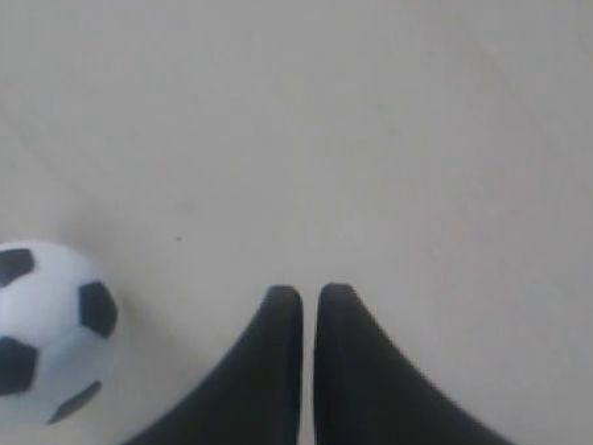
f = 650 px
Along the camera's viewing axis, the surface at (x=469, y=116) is 13.8cm out.
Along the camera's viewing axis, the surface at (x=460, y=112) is 13.8cm out.
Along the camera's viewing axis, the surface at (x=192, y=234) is 14.3cm out.
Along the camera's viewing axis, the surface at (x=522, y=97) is 13.7cm out.
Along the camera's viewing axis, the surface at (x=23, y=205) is 13.9cm out.
